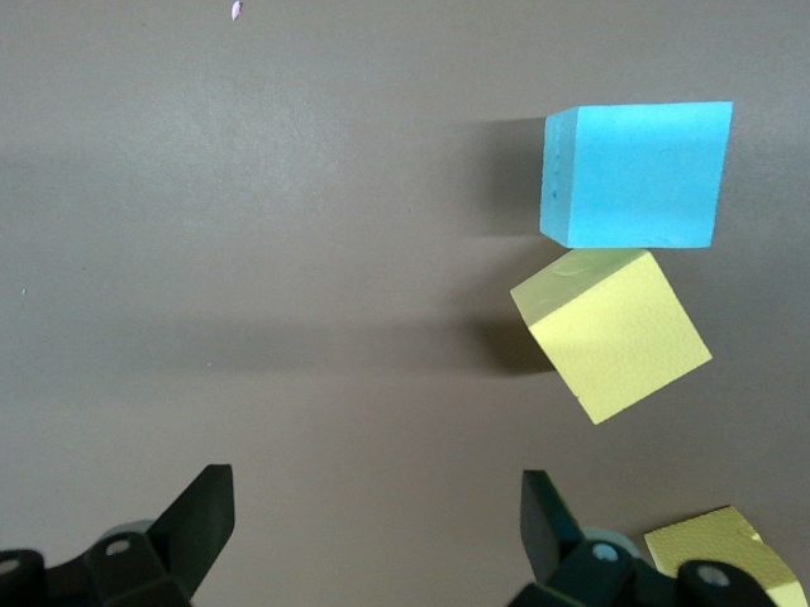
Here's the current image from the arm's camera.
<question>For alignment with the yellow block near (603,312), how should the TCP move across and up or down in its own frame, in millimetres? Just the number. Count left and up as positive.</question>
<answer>[-96, 56]</answer>
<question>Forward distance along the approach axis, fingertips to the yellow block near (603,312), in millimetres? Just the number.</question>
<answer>57</answer>
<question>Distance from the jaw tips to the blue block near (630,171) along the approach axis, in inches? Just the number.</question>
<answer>1.8</answer>
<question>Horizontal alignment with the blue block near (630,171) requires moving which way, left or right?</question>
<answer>right</answer>
